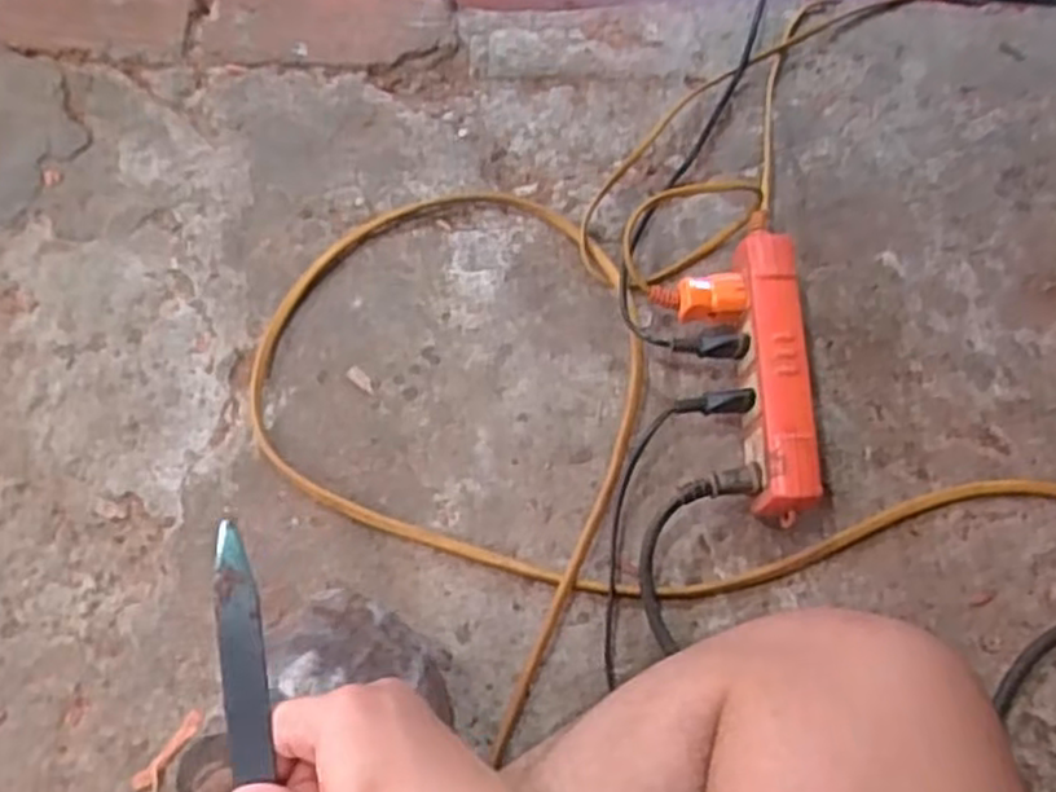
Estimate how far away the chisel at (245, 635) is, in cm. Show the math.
Opposite edges: (230, 519), (254, 783)
Actual span ≈ 10.7 cm
Apparent span = √((254 - 230)² + (783 - 519)²) = 265 px
Focal length ≈ 930 px
Distance from the camera = focal length × actual span / apparent span = 930 × 10.7 / 265 = 37.6 cm
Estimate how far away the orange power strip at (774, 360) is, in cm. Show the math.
Opposite edges: (756, 230), (788, 525)
Actual span ≈ 20.5 cm
Apparent span = √((788 - 756)² + (525 - 230)²) = 297 px
Distance from the camera = focal length × actual span / apparent span = 930 × 20.5 / 297 = 64.2 cm
